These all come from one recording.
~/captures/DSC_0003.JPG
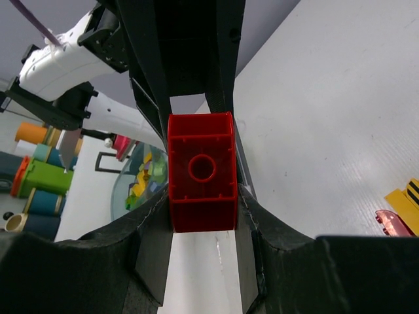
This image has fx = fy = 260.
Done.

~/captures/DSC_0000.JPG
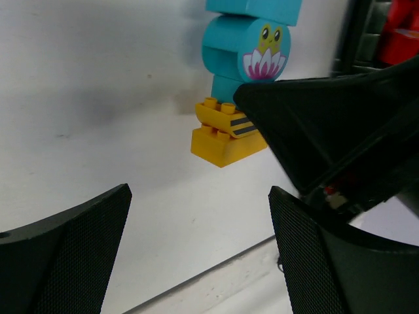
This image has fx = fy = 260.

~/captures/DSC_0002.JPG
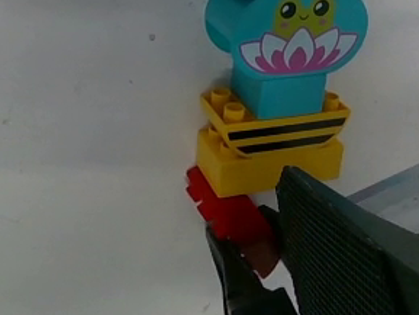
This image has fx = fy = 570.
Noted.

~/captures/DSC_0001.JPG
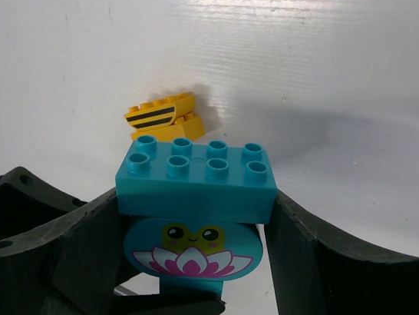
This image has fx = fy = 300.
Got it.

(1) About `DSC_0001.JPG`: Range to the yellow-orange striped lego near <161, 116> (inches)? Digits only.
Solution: 10
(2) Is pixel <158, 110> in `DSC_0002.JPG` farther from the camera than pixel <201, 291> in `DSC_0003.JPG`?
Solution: no
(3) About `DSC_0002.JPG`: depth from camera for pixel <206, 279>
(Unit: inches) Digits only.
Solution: 13
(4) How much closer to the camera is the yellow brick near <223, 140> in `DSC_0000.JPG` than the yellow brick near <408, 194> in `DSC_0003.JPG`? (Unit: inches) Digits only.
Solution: 5
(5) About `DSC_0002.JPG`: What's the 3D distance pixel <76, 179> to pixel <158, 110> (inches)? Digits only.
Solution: 2
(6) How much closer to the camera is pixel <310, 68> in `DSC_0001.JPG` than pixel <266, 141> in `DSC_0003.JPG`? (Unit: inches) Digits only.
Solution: 13
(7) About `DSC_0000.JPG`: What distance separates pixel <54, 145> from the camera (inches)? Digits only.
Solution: 7
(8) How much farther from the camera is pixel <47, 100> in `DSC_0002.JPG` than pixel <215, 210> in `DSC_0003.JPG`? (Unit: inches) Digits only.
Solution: 5
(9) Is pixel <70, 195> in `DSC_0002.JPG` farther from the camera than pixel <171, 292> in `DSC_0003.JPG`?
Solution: no
